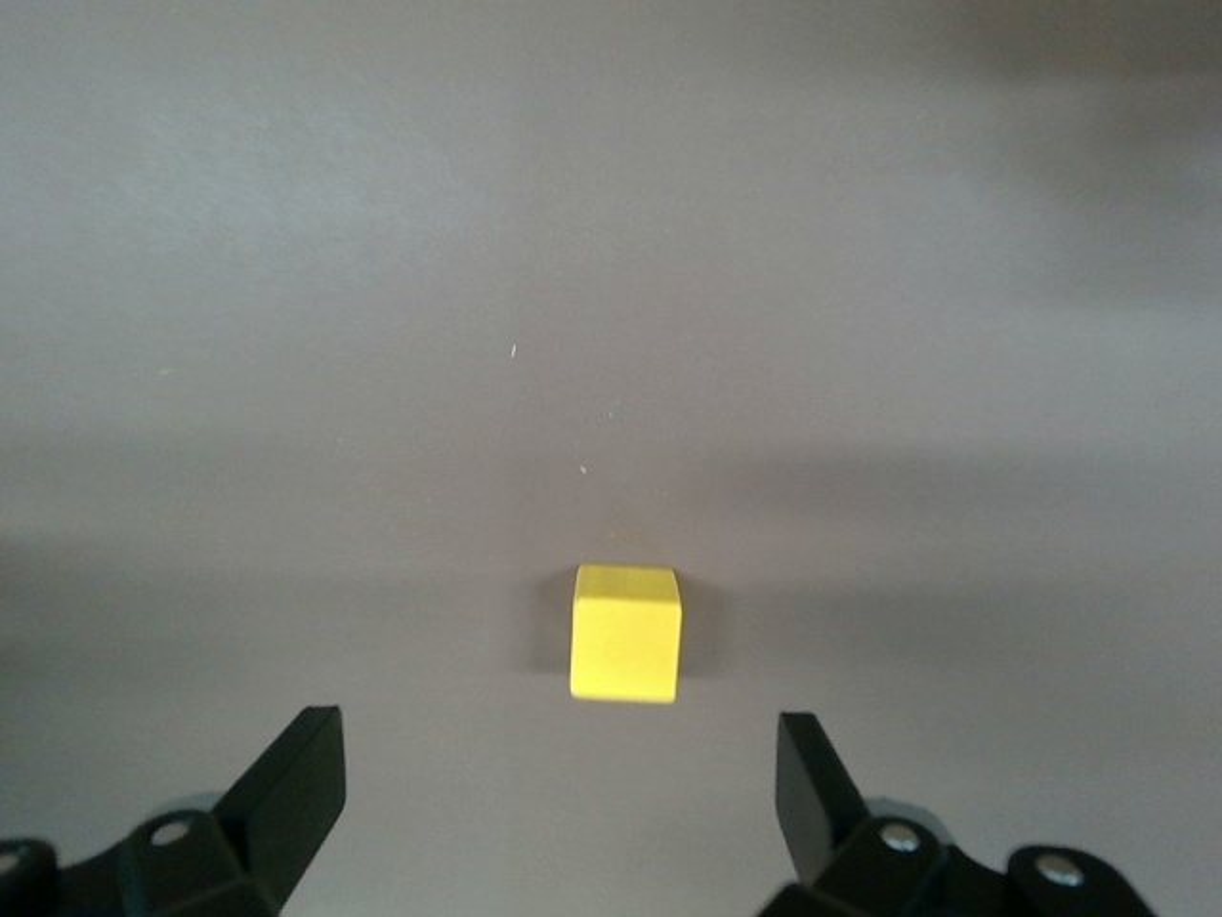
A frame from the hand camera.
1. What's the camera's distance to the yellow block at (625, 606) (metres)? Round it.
0.33 m
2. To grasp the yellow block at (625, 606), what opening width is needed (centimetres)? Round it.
5 cm
